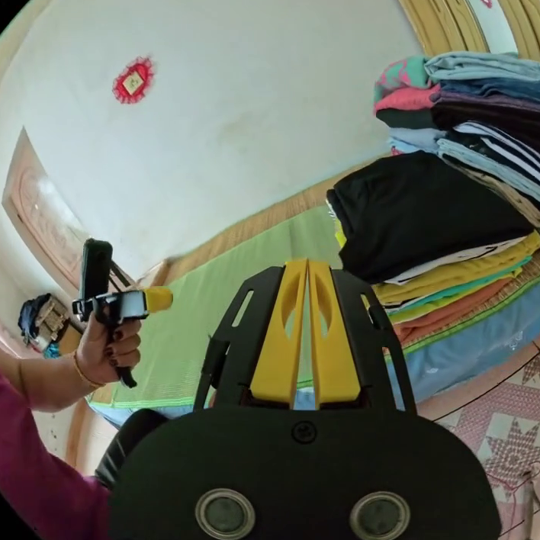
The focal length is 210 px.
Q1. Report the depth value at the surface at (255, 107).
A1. 1.20 m

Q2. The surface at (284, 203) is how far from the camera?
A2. 1.56 m

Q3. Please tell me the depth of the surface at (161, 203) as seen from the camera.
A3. 1.77 m

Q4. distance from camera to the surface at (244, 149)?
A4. 1.40 m

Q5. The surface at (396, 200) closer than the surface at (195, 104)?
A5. Yes

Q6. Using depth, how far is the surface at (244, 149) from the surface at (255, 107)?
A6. 0.31 m

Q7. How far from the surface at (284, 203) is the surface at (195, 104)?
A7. 1.00 m

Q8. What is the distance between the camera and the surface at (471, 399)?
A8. 0.61 m

